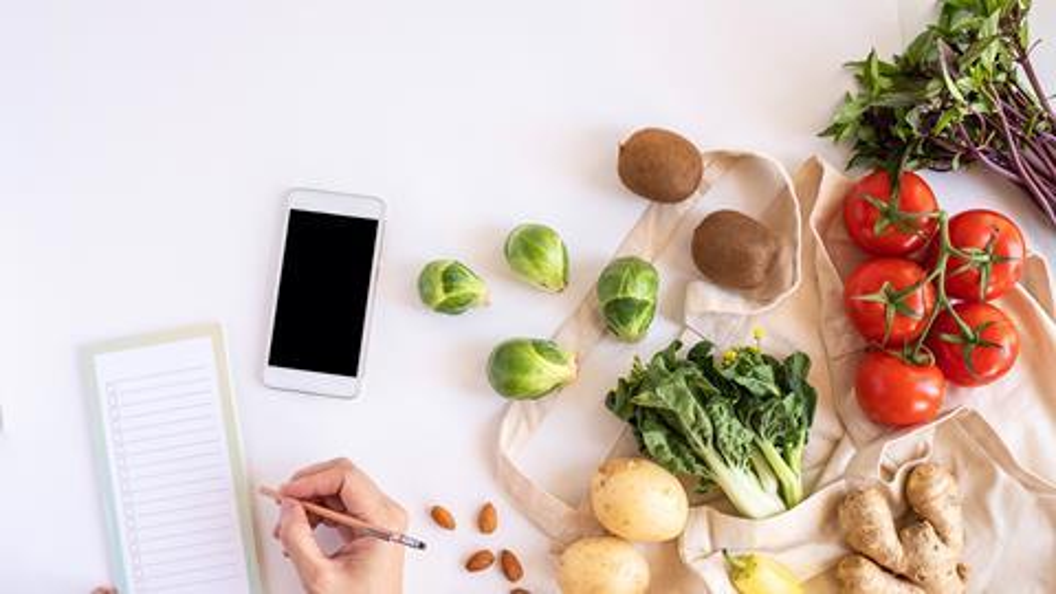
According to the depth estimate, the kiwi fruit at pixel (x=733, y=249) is 0.998 m from the camera.
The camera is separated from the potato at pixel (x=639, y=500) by 0.979 m.
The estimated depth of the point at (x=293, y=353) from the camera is 1.042 m.
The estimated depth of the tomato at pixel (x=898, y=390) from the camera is 0.987 m.
